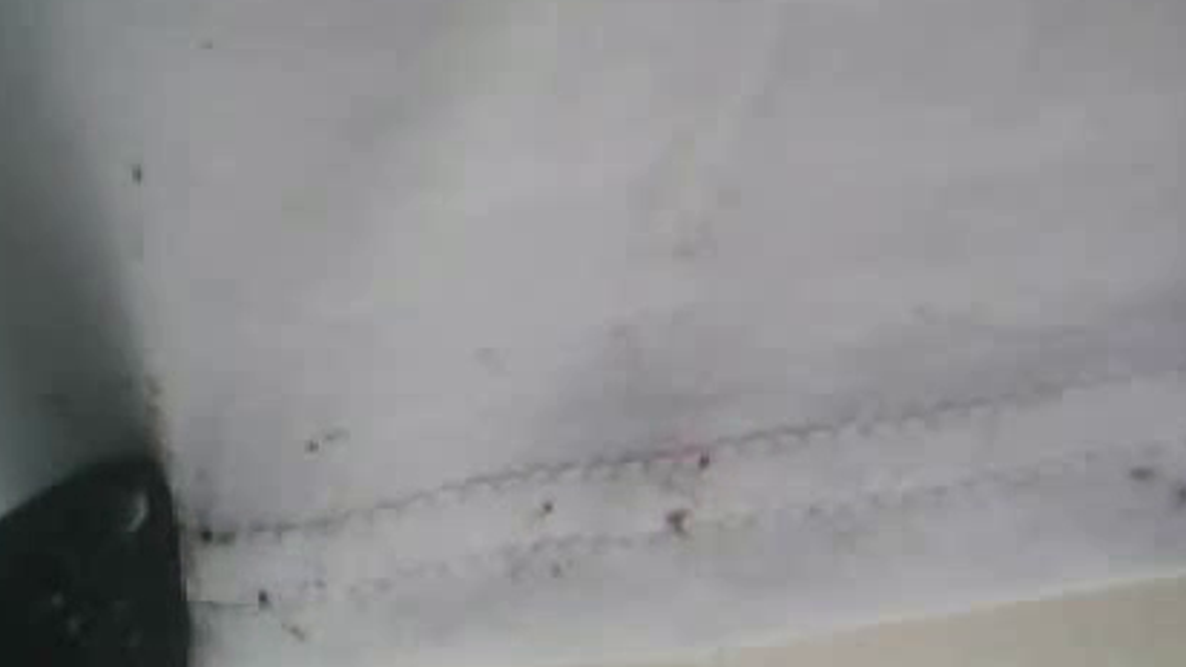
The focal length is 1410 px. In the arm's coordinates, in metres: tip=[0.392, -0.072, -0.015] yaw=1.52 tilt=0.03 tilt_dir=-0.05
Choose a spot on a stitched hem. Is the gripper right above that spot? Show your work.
Stitched hem: pixel (745, 478)
Going straight down, the gripper lands at: (731, 511)
Gap right in the image ~ 0.001 m
Gap up in the image ~ 0.002 m
Image right, in the arm's axes = (cos(yaw), sin(yaw)) = (cos(1.52), sin(1.52)) = (0.051, 0.999)
Image up, in the arm's axes = (-sin(yaw), cos(yaw)) = (-0.999, 0.051)
Move = gap right * image right + gap up * image up = 0.001 * (0.051, 0.999) + 0.002 * (-0.999, 0.051) = (-0.002, 0.001) m
Target = tip + move = (0.392, -0.072) + (-0.002, 0.001) = (0.390, -0.071) m
Length of the move = sqrt((-0.002)**2 + 0.001**2) = 0.002 m
Lined up (within 0.02 m)? 0.002 < 0.02, so yes
